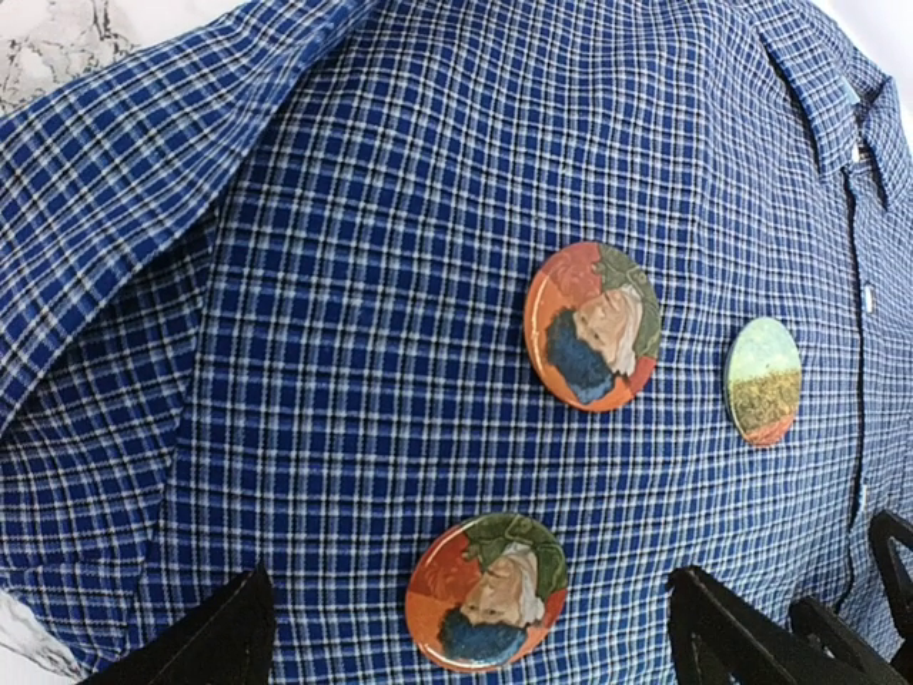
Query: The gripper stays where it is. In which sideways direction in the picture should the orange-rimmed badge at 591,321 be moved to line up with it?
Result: left
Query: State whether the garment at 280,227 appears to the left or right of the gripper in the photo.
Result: left
